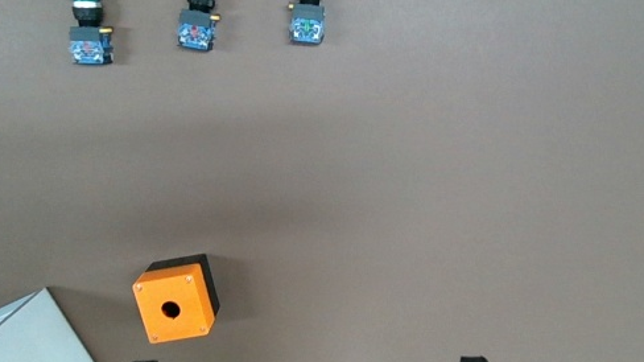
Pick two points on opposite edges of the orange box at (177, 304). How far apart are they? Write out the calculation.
Actual span ≈ 9.2 cm
Opposite edges: (169, 261), (184, 337)
Span in pixels = √((184 − 169)² + (337 − 261)²) = 77 px
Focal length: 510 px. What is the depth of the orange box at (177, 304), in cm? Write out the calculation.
Distance from the camera = focal length × actual span ÷ span in pixels = 510 × 9.2 ÷ 77 = 60.9 cm
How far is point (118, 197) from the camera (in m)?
0.613
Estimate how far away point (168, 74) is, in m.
0.577
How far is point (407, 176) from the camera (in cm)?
61.1
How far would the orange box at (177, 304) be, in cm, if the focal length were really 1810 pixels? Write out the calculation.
Distance from the camera = focal length × actual span ÷ span in pixels = 1810 × 9.2 ÷ 77 = 216.3 cm
